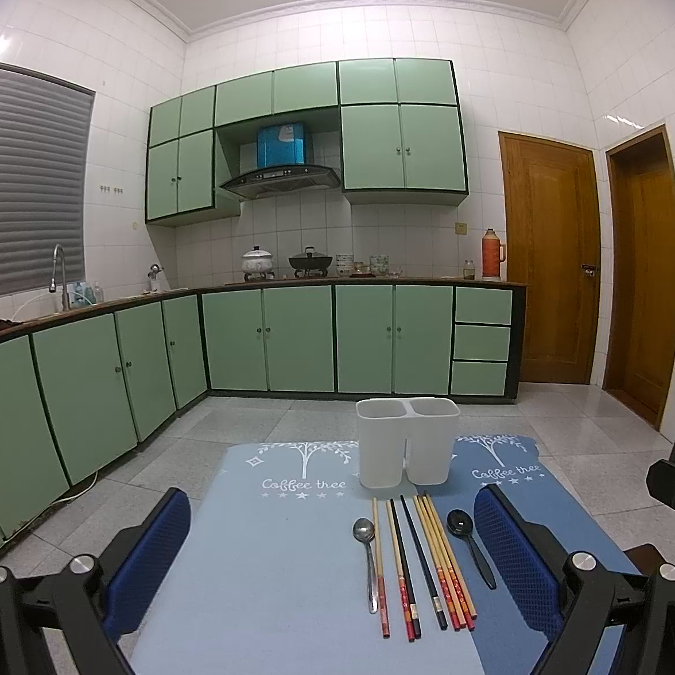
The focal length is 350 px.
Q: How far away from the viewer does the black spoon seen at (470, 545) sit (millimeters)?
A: Roughly 383 millimeters.
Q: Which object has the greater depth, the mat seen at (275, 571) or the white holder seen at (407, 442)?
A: The white holder.
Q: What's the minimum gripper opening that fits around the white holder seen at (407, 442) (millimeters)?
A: Roughly 145 millimeters.
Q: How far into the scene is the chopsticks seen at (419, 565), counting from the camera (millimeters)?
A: Roughly 366 millimeters.
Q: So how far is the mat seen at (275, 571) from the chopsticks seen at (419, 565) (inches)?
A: Roughly 6.6 inches.
